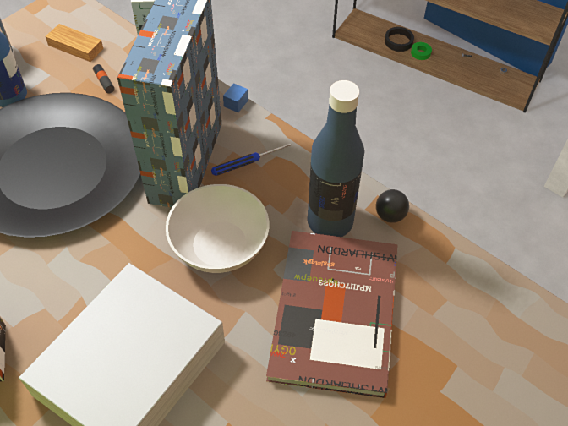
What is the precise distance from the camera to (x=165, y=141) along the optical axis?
2.692 ft

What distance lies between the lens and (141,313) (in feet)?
2.569

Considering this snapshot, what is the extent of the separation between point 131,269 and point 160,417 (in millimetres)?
168

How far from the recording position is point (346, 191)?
0.826 metres

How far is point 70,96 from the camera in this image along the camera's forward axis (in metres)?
1.017

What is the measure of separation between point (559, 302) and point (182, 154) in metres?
0.484

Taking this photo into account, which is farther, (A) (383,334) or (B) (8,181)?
(B) (8,181)

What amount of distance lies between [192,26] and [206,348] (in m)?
0.354

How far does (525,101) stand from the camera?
7.193 ft

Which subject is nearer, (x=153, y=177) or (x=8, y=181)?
(x=153, y=177)

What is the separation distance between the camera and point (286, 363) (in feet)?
2.589

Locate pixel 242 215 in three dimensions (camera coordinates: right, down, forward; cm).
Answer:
(-5.3, 0.4, 90.4)

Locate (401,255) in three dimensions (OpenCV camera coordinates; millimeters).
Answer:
(146, 53, 890)

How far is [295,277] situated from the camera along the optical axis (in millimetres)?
852

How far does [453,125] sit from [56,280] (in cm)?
154.5

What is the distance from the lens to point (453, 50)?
91.48 inches

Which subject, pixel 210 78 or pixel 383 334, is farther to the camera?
pixel 210 78
